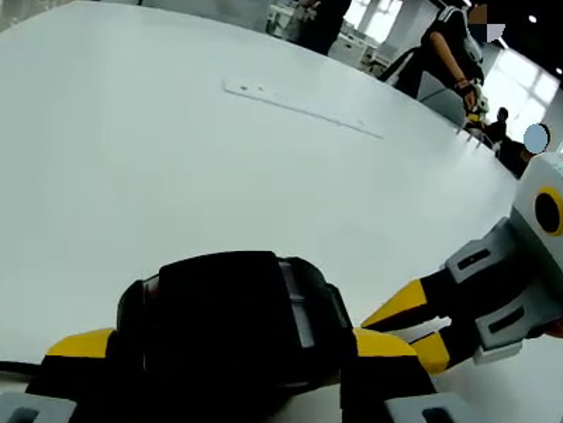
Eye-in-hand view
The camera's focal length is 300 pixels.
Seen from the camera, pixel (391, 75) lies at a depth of 1384 millimeters.
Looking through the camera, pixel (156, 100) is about 295 millimeters away.
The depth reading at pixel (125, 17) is 530 millimeters.
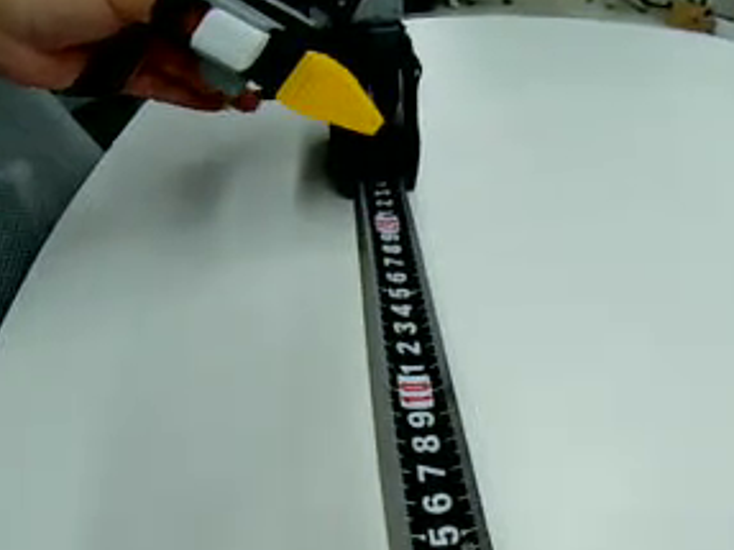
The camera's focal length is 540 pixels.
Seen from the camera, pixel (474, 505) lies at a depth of 136 millimeters.
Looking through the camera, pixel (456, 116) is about 371 millimeters away.
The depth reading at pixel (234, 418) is 177 millimeters.
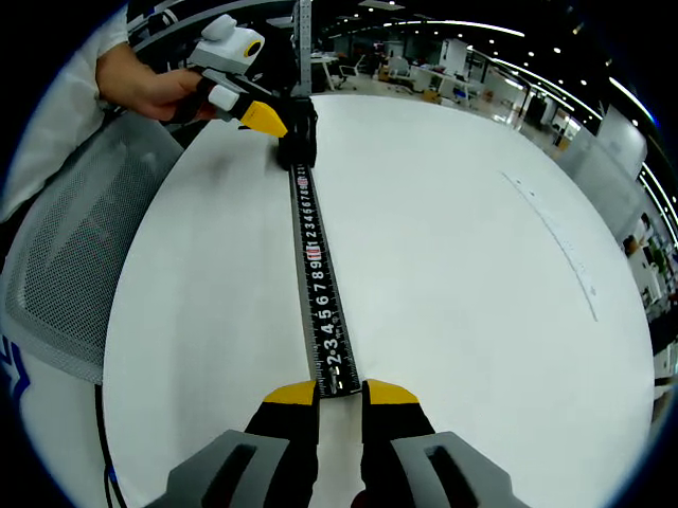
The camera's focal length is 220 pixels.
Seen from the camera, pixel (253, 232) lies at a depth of 187 millimeters.
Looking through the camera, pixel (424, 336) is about 143 millimeters away.
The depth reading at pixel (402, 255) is 177 millimeters.
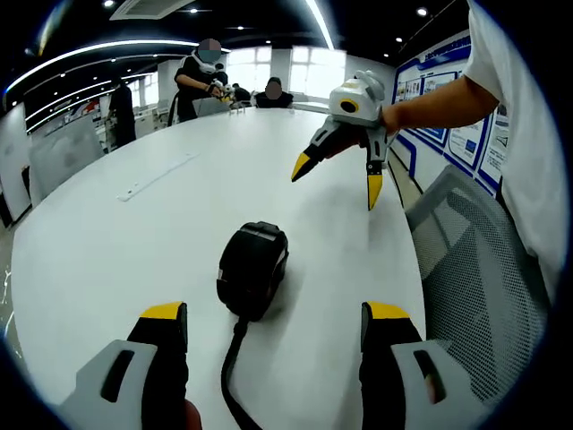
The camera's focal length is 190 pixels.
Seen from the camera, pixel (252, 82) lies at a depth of 4829 millimeters.
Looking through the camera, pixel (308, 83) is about 4585 millimeters away.
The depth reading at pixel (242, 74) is 4682 millimeters.
